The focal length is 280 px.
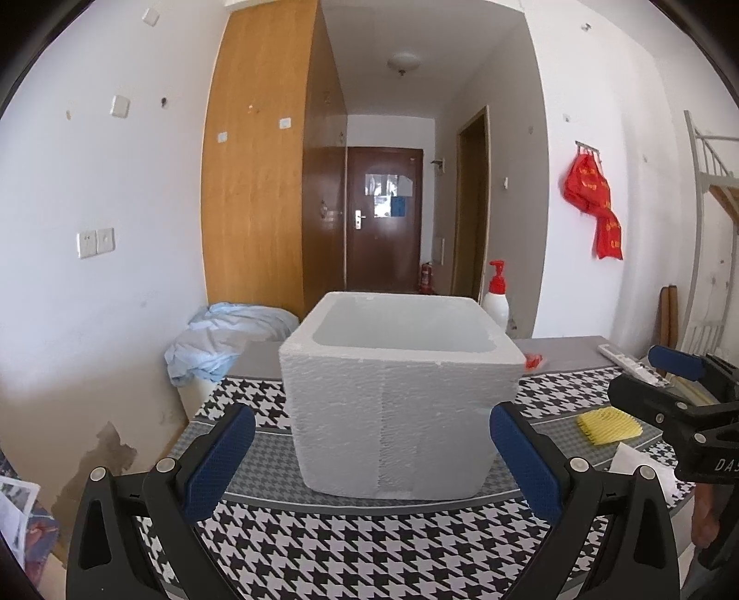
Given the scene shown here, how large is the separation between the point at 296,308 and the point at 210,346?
0.528 m

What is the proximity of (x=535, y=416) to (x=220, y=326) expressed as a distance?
4.401 feet

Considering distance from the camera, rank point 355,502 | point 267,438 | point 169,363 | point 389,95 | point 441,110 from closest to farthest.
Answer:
point 355,502 < point 267,438 < point 169,363 < point 389,95 < point 441,110

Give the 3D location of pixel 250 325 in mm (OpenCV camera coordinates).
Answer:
(-570, 20, 1253)

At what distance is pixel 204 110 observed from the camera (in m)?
1.035

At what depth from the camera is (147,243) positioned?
879 mm

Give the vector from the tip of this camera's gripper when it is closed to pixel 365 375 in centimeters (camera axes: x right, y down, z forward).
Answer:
(-0.4, 0.1, 5.8)

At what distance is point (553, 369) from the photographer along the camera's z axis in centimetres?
47.7

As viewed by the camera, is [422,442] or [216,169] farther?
[216,169]

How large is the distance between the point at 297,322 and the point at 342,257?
2.224 metres

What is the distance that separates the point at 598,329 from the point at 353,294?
1851mm

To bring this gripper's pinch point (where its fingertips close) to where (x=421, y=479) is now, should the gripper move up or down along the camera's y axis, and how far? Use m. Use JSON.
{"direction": "down", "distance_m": 0.107}

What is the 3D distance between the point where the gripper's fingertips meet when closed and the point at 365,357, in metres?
0.056

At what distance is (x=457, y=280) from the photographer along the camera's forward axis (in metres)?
2.862

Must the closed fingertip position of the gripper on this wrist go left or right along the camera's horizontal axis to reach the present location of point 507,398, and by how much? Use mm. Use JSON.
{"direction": "right", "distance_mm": 102}

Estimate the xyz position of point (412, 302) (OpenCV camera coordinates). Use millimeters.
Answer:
(48, -22, 333)

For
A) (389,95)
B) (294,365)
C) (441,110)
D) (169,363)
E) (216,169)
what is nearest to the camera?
(294,365)

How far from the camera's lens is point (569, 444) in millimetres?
286

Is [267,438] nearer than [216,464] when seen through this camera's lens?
No

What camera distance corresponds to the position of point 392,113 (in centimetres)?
311.5

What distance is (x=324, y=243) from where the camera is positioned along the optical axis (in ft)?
6.831

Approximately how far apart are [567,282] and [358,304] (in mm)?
1508

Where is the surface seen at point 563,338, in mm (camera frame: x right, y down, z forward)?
(499, 43, 618)

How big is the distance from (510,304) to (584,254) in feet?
2.001

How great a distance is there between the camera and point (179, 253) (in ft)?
3.700

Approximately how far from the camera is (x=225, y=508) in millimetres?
210

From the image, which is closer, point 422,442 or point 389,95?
point 422,442
